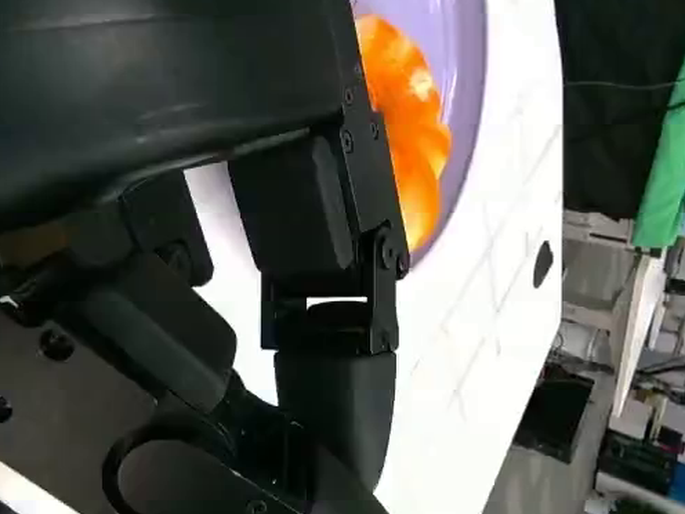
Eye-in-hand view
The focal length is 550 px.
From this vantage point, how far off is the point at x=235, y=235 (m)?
0.223 m or so.
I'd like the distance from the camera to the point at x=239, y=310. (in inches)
Maybe 9.2 in.
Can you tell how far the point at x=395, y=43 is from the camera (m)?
Approximately 0.223 m.
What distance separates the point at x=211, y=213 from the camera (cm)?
The camera is 21.0 cm from the point at x=211, y=213.
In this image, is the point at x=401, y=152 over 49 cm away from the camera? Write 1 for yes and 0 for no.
0
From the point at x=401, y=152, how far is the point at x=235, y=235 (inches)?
About 3.1 in.
